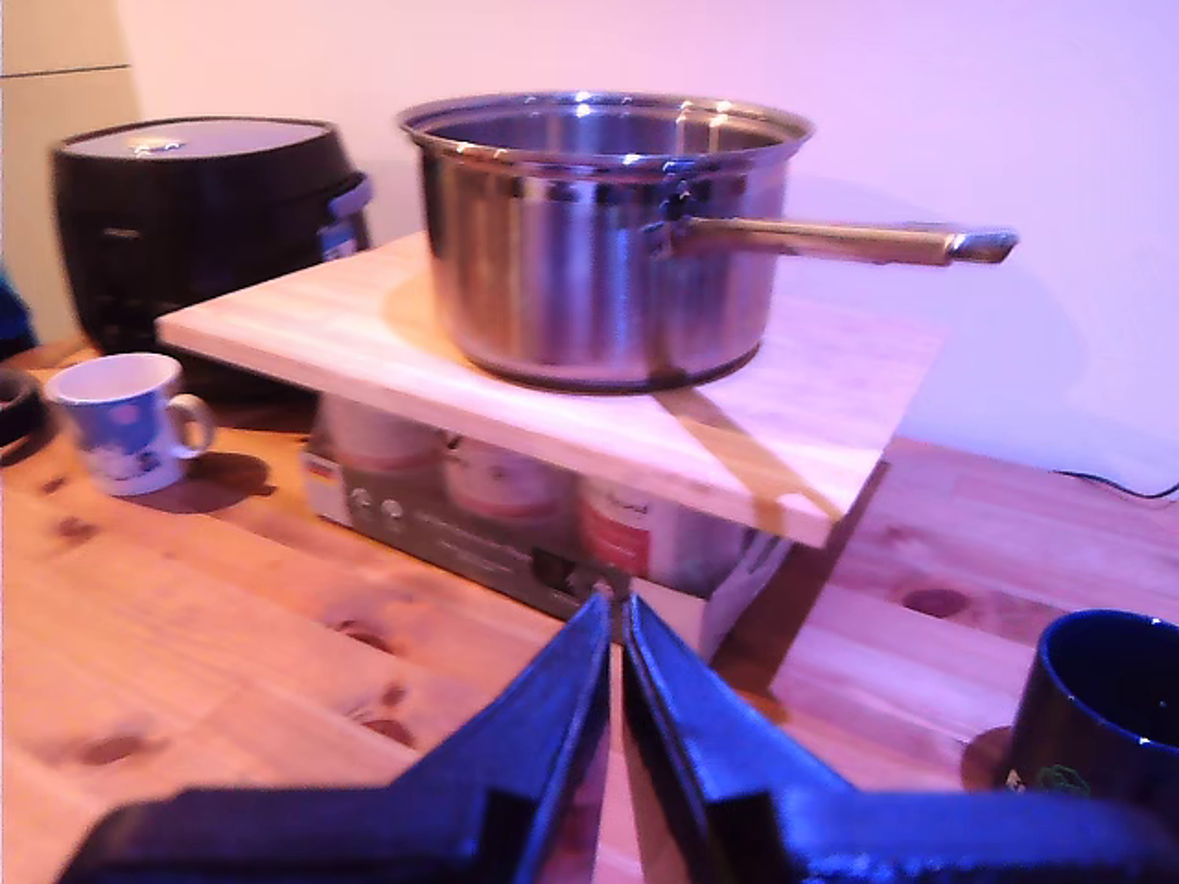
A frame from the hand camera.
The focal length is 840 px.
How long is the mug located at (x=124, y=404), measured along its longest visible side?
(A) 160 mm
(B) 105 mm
B
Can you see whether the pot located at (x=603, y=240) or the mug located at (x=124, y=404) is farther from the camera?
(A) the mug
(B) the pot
A
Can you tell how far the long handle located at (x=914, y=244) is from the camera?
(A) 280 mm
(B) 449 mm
A
